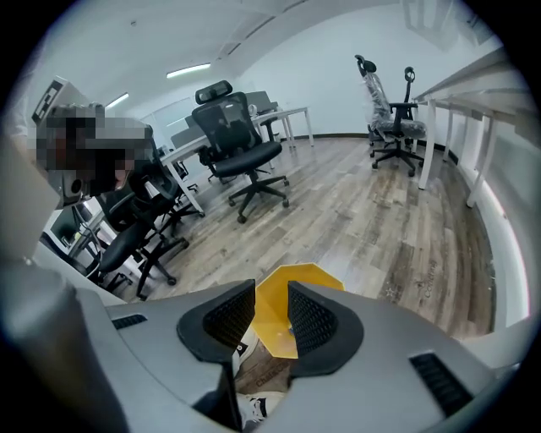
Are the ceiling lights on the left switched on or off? The ceiling lights are switched on.
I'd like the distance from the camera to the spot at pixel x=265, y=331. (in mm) Approximately 260 mm
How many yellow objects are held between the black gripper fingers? Just one.
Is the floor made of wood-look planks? Yes, the floor has a wood-look plank pattern.
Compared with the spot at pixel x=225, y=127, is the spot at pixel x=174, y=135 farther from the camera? Yes
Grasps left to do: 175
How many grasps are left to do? There are 175 grasps left to do.
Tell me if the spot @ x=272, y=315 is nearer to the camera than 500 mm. Yes
